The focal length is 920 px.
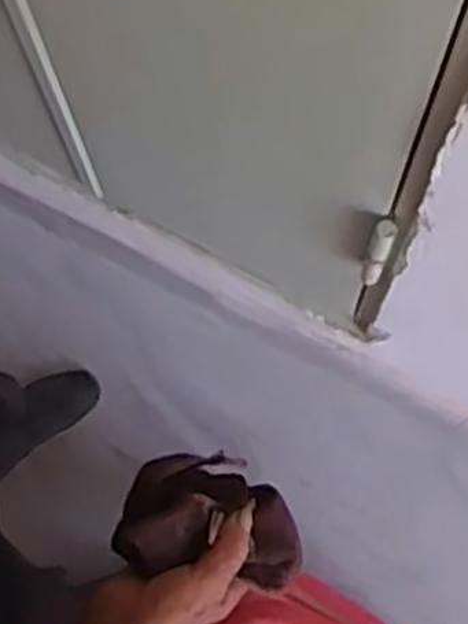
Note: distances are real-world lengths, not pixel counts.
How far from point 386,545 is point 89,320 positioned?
0.58 metres

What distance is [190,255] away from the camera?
48.86 inches

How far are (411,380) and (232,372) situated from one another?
0.29m

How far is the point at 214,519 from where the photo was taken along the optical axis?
0.55 meters

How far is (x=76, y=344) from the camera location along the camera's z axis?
4.624 feet

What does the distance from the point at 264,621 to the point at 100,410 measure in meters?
0.67

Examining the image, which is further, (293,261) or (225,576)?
(293,261)

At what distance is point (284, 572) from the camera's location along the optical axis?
0.58 metres

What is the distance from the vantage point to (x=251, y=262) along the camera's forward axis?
1157 millimetres

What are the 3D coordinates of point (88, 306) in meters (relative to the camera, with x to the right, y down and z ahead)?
(-0.222, -0.007, 1.416)

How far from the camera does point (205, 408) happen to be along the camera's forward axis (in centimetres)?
147.0

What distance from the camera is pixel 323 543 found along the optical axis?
144.5 centimetres

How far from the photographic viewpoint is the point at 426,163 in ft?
2.30

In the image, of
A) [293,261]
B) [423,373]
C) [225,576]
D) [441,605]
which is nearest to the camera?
[225,576]

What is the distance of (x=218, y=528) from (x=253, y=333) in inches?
34.85

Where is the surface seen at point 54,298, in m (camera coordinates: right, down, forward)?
(-0.275, -0.020, 1.421)

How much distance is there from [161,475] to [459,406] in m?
0.79

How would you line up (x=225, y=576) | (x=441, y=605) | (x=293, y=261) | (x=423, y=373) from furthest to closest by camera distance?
(x=441, y=605) → (x=423, y=373) → (x=293, y=261) → (x=225, y=576)

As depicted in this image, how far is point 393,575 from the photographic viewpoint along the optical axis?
1400mm

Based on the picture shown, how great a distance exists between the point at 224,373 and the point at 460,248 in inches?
18.31

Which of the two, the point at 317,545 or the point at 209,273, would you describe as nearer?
the point at 209,273

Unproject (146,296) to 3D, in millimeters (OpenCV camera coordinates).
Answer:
(-135, -22, 1434)

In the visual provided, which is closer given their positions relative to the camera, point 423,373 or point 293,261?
point 293,261
